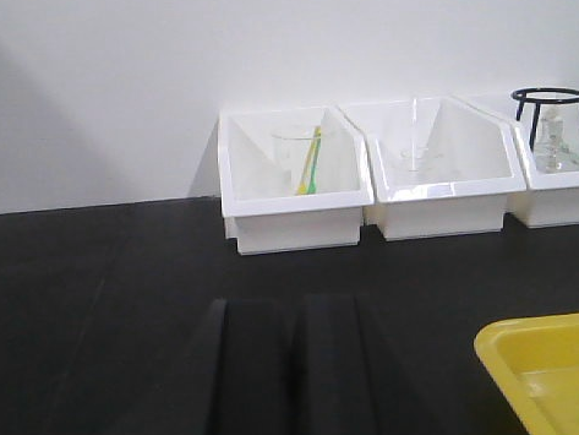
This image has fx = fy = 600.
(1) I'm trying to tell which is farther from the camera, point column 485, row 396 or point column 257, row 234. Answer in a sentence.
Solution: Of the two, point column 485, row 396 and point column 257, row 234, the farther is point column 257, row 234.
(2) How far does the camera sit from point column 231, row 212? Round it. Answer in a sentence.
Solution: As far as I can tell, point column 231, row 212 is 24 inches from the camera.
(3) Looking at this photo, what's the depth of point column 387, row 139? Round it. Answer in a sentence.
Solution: In this image, the depth of point column 387, row 139 is roughly 33 inches.
